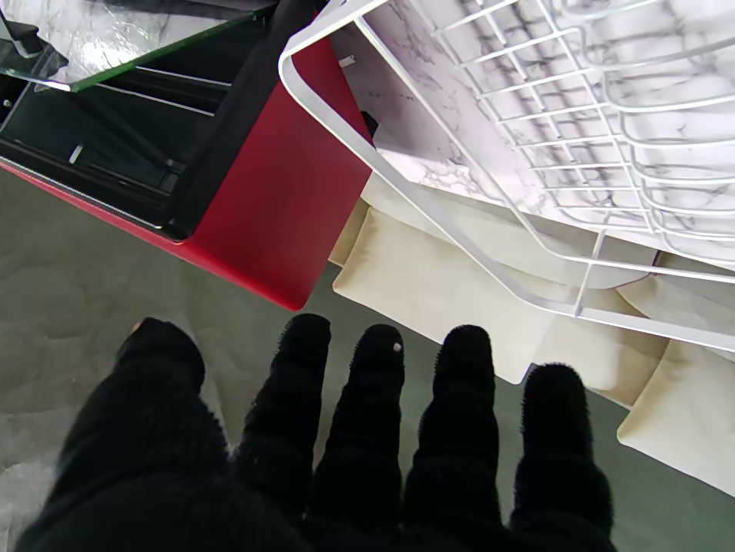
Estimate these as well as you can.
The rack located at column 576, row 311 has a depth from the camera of 35.5 cm.
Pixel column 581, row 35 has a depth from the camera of 23.8 cm.
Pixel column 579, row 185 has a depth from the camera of 35.9 cm.
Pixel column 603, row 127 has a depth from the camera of 29.3 cm.
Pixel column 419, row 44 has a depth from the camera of 29.7 cm.
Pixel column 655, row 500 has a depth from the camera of 49.0 cm.
